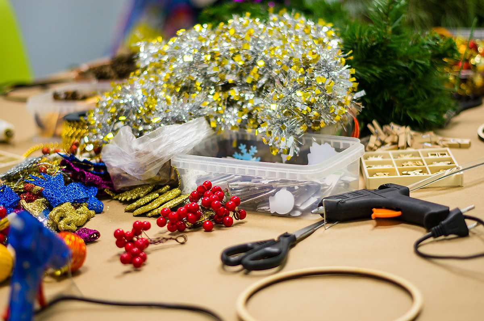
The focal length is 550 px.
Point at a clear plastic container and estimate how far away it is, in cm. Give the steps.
Pixel: (273, 171)
Edge pixels: (171, 163), (358, 174)
Apparent span = sqrt((358 - 171)^2 + (174 - 163)^2) = 187 px
Real span: about 23.6 cm
Depth = focal length * real span / apparent span = 550 * 23.6 / 187 = 69.4 cm
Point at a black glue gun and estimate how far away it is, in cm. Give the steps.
Pixel: (382, 206)
Edge pixels: (319, 204), (448, 210)
Apparent span = sqrt((448 - 319)^2 + (210 - 204)^2) = 129 px
Real span: about 14.9 cm
Depth = focal length * real span / apparent span = 550 * 14.9 / 129 = 63.5 cm
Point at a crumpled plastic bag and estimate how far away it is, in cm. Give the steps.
Pixel: (151, 152)
Edge pixels: (107, 169), (211, 128)
Apparent span = sqrt((211 - 107)^2 + (169 - 128)^2) = 112 px
Real span: about 14.8 cm
Depth = focal length * real span / apparent span = 550 * 14.8 / 112 = 72.7 cm
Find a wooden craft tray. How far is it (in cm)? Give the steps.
Pixel: (408, 165)
Edge pixels: (361, 167), (462, 173)
Apparent span = sqrt((462 - 361)^2 + (173 - 167)^2) = 101 px
Real span: about 13.8 cm
Depth = focal length * real span / apparent span = 550 * 13.8 / 101 = 75.1 cm
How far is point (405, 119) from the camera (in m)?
0.898
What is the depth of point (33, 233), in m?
0.492
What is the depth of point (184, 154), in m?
0.733
